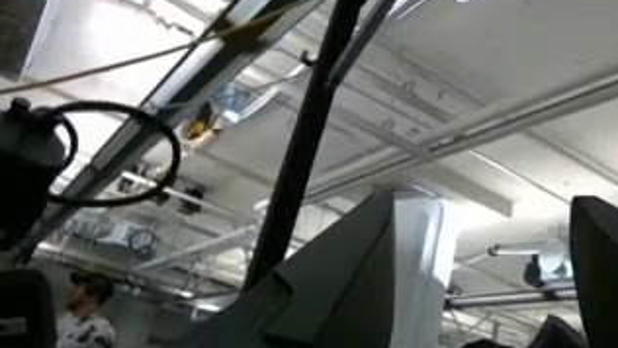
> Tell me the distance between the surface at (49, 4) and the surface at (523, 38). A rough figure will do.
2.5 metres.
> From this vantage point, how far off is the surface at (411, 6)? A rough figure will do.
3.0 metres.
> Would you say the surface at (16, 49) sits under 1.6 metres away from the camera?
Nope.
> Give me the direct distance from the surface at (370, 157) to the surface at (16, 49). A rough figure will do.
2.2 metres.
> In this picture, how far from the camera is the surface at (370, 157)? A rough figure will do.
4.3 metres.
